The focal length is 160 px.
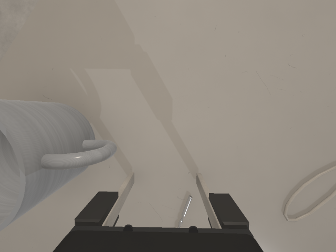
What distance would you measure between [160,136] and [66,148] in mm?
84

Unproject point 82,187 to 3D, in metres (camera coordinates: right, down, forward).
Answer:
(-0.095, 0.068, 0.175)

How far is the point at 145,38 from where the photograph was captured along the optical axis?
0.158 m

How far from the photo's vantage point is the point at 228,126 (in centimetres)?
16.6

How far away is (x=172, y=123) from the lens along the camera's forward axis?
0.546 ft

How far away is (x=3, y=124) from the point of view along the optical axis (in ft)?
0.281

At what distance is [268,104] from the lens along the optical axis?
6.40 inches

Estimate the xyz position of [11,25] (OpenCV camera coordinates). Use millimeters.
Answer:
(-797, -516, 807)

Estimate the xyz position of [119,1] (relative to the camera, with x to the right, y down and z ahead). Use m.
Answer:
(-0.048, -0.122, 0.155)

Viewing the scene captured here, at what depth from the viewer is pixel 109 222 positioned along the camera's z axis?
0.324 feet

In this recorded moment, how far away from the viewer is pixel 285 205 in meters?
0.172

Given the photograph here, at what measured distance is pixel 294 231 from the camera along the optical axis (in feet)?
0.579

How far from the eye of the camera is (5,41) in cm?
81.6

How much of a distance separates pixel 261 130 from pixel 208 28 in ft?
0.381
